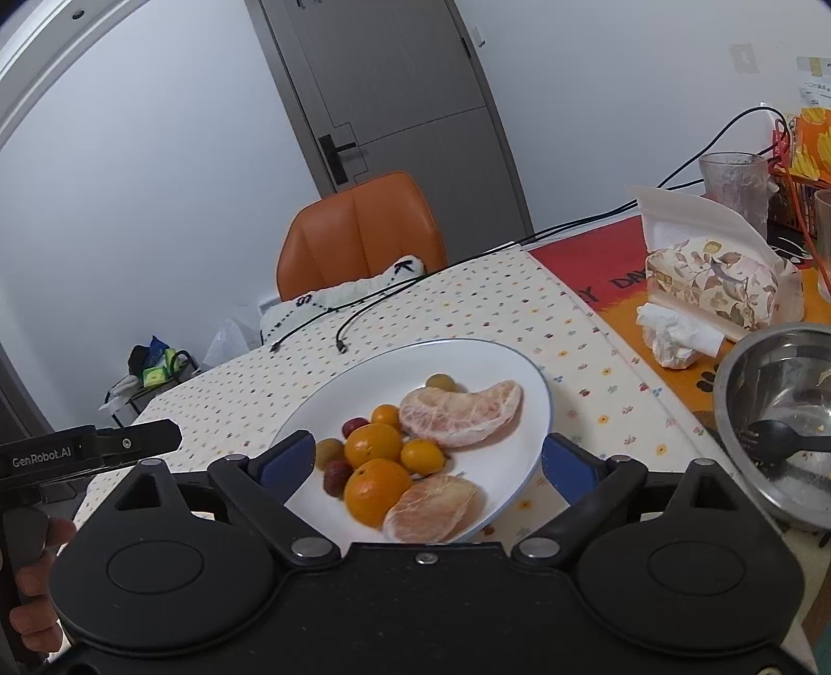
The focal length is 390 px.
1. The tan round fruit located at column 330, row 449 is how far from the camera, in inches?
10.4 in.
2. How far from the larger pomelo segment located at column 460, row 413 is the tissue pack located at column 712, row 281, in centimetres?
I get 21.7 cm.
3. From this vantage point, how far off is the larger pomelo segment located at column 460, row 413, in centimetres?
Around 24.9 cm.
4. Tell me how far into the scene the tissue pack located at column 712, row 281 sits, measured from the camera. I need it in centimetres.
Estimated at 23.6 cm.
